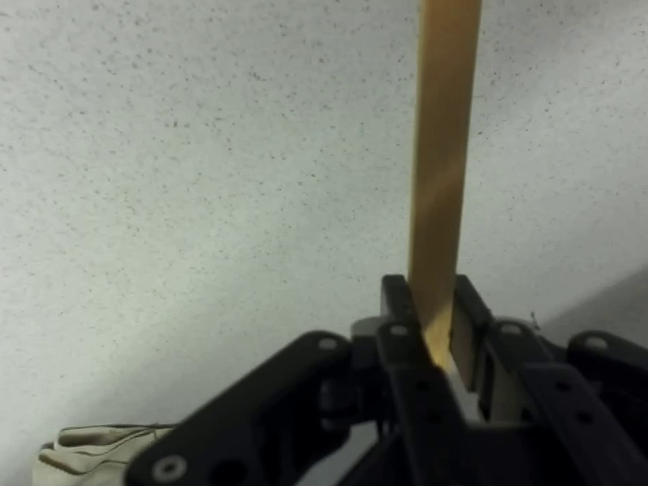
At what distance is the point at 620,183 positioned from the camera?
377 mm

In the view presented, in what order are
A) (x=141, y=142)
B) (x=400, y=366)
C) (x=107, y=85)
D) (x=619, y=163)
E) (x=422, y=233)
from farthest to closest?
(x=619, y=163) > (x=141, y=142) > (x=107, y=85) > (x=422, y=233) > (x=400, y=366)

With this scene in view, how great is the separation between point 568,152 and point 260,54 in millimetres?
221

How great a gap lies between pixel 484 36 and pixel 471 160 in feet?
0.29

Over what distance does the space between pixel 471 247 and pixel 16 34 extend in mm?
326

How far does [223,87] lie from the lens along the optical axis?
0.26m

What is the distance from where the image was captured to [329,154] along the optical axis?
0.31 metres

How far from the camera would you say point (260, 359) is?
481mm

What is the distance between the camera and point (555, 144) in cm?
33.5

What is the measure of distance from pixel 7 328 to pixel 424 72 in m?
0.38

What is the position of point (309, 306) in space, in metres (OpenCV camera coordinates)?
(-0.012, 0.054, 0.427)

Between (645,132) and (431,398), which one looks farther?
(645,132)

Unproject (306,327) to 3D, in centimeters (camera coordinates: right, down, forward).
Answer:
(-1.6, 7.6, 45.1)

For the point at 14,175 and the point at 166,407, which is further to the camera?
the point at 166,407

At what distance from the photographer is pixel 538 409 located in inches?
3.66

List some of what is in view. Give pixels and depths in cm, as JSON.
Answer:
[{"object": "handle", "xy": [442, 147], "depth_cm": 13.6}]

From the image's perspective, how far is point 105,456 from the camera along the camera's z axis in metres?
0.54

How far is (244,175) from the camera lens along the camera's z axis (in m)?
0.31
